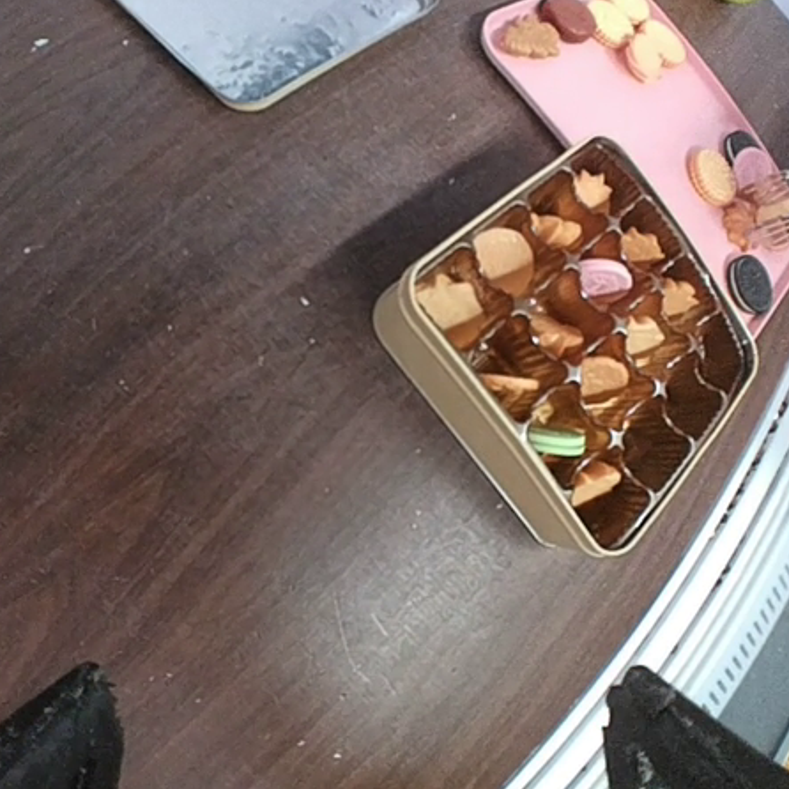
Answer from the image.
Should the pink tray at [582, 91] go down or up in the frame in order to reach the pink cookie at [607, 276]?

down

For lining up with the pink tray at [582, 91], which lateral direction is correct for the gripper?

right

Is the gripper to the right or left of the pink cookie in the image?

left

